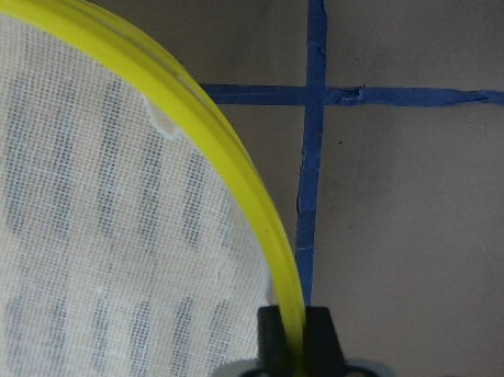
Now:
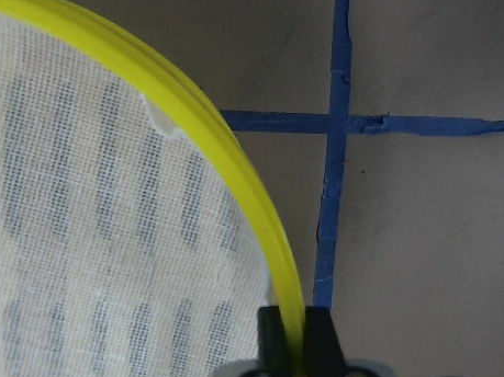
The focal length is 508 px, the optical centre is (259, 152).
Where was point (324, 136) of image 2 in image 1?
[302, 108]
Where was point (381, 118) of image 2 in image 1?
[357, 90]
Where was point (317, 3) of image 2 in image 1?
out of view
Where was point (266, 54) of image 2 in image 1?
[243, 28]
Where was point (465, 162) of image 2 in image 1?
[440, 132]
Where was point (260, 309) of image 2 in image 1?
on the gripper
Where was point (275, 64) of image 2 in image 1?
[252, 37]
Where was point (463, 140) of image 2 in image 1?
[438, 111]
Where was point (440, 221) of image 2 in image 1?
[417, 191]
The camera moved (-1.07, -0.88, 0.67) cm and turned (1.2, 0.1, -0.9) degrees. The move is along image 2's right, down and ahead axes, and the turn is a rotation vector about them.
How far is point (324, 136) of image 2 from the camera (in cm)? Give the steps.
Match in image 1: (302, 108)
Lens distortion: small
Corrected for the turn = (302, 108) rotated by (-1.2, -0.1, 0.9) degrees = (302, 119)
Shift in x = 302 − 324 = -22 px
Pixels from centre = 302 − 259 = 43 px
Depth = (focal length × move right − pixels from centre × move ahead) ÷ shift = (508 × (-1.07) − 43 × 0.67) ÷ (-22) = (-543.56 − 28.81) ÷ (-22) = -572.37 ÷ (-22) = 26.0 cm
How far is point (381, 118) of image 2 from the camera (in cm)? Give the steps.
Match in image 1: (357, 90)
Lens distortion: small
Corrected for the turn = (357, 90) rotated by (-1.2, -0.1, 0.9) degrees = (357, 102)
Shift in x = 357 − 381 = -24 px
Pixels from centre = 357 − 259 = 98 px
Depth = (focal length × move right − pixels from centre × move ahead) ÷ shift = (508 × (-1.07) − 98 × 0.67) ÷ (-24) = (-543.56 − 65.66) ÷ (-24) = -609.22 ÷ (-24) = 25.4 cm
